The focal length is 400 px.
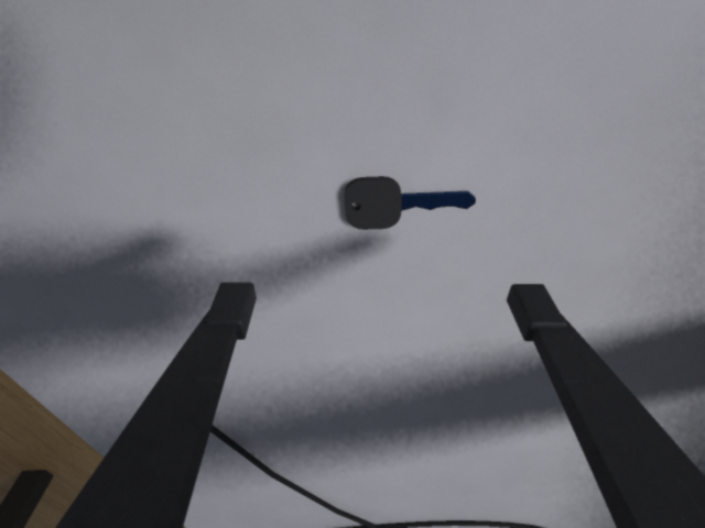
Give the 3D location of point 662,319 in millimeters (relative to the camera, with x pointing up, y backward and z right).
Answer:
(-29, -208, 160)

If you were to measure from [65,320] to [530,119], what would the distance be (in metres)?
0.246

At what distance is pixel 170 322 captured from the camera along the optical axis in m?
0.218

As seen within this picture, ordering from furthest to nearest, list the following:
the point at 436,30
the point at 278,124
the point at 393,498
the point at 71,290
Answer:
the point at 393,498 → the point at 71,290 → the point at 278,124 → the point at 436,30

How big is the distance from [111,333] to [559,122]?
24.1cm

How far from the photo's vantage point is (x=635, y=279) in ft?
0.629

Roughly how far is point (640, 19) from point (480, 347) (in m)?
0.159

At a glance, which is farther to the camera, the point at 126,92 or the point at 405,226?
the point at 405,226

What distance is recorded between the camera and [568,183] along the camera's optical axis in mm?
160

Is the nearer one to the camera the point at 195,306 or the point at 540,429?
the point at 195,306

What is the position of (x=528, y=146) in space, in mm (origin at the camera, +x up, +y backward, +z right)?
(44, -151, 66)

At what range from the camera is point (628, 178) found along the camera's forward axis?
0.521ft

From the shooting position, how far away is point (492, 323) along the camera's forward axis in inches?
8.38

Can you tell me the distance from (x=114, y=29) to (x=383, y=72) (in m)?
0.088

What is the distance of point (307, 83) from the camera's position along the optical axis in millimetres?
139

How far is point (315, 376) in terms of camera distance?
0.246m

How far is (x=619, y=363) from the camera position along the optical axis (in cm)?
23.2
